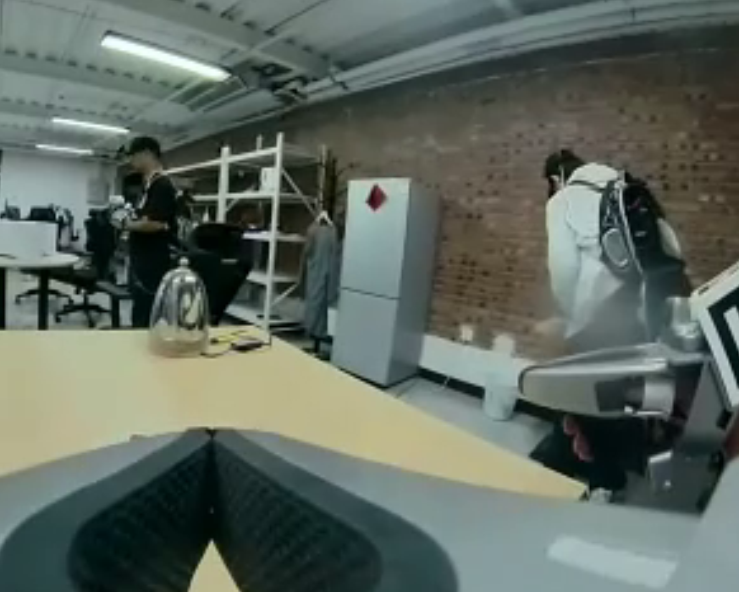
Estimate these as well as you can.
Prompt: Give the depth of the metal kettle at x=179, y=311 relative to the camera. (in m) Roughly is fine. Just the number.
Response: 0.82

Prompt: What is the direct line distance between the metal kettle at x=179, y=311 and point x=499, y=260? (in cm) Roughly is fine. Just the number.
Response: 261

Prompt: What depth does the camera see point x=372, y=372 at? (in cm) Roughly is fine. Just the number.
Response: 291

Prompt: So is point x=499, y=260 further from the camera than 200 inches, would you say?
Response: no

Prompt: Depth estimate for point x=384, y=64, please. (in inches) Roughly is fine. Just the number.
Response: 113

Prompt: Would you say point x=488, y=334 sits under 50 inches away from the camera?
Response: no

